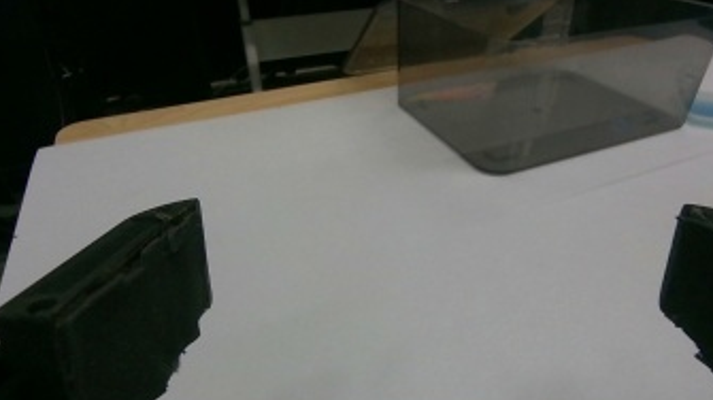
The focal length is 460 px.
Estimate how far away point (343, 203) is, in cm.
31.4
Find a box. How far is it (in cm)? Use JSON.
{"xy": [552, 69], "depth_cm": 30.8}
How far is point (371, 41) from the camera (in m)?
0.483
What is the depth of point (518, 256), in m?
0.271
